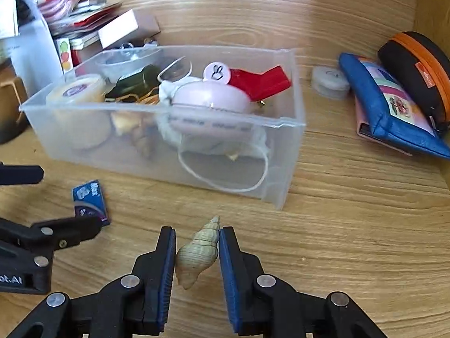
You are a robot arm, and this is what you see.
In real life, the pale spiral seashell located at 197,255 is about 3cm long.
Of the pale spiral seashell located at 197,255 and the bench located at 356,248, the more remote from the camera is the bench.
